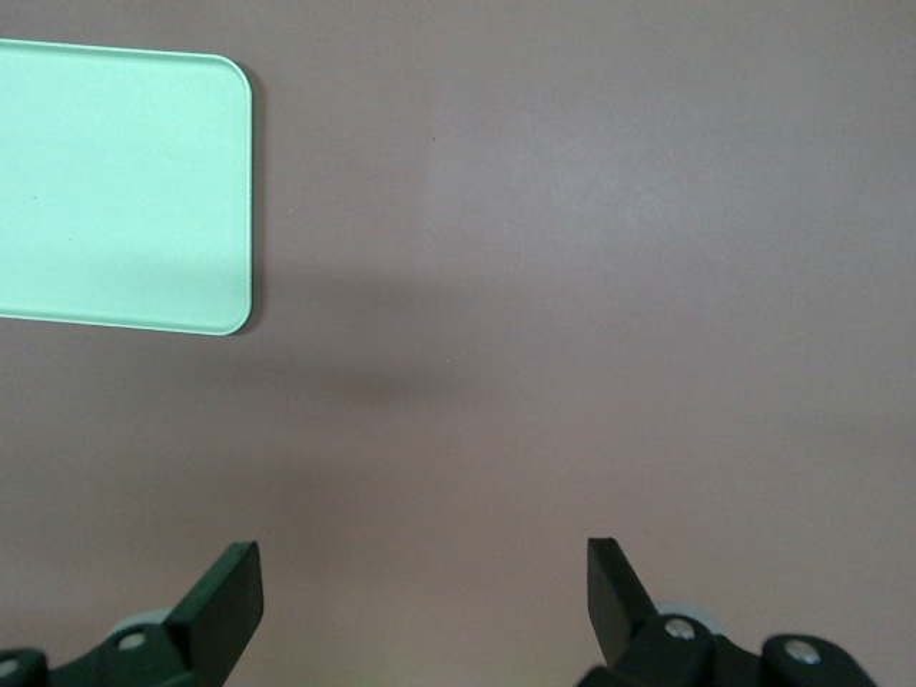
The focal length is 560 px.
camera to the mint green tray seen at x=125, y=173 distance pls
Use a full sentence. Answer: The distance from the camera to the mint green tray seen at x=125, y=173 comes out to 21.3 inches.
